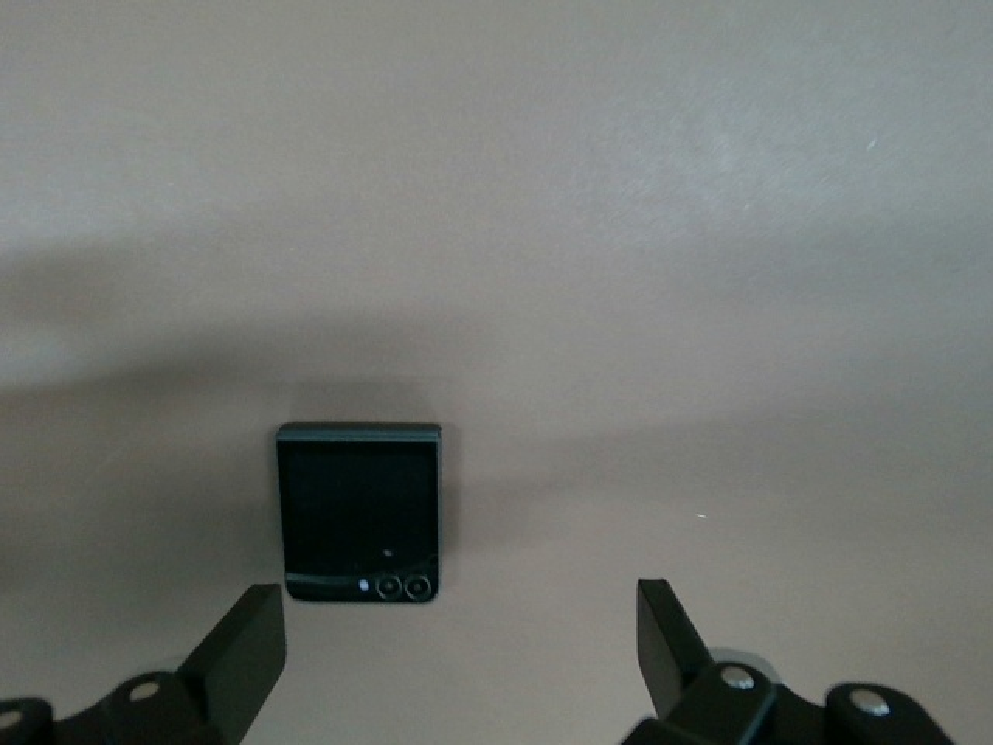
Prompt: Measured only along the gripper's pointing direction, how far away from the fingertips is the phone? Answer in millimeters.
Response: It's 101 millimetres.

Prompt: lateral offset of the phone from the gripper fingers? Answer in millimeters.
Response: 50 millimetres left, approximately.

